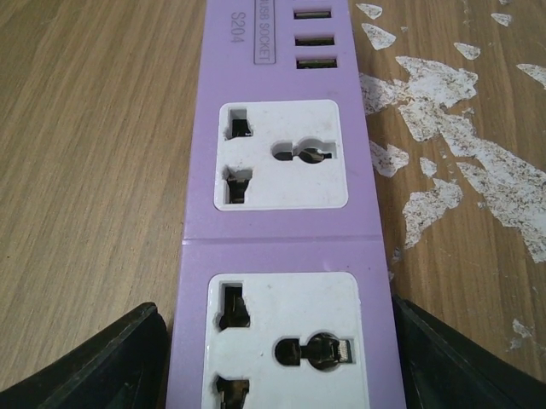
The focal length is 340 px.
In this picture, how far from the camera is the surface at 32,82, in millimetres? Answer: approx. 143 millimetres
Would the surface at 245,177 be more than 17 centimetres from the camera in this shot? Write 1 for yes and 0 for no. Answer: 0
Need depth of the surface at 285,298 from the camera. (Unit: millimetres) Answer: approx. 75 millimetres
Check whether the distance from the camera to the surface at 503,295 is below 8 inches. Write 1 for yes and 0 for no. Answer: 1
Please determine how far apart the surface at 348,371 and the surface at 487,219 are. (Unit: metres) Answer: approx. 0.08 metres
